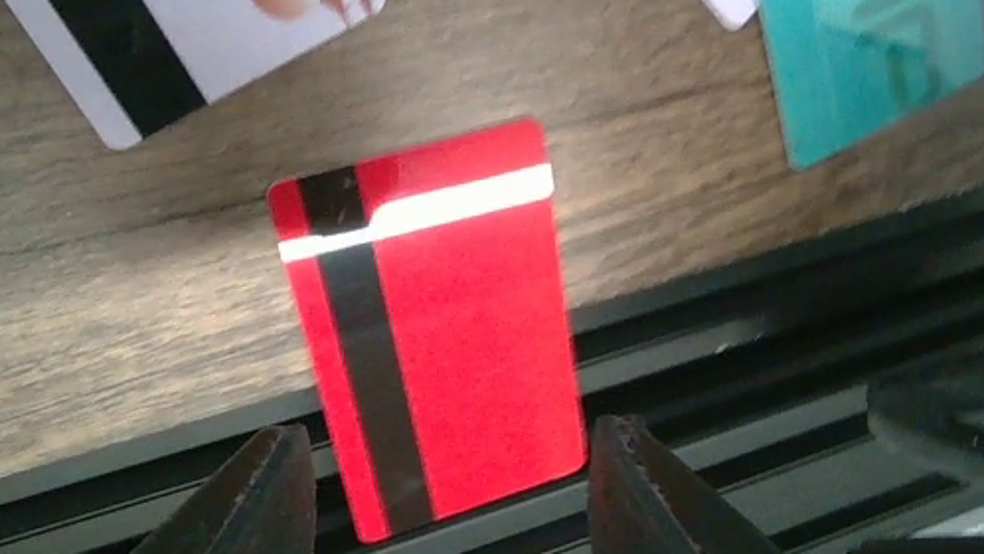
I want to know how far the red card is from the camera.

15.3 centimeters

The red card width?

5.3 centimeters

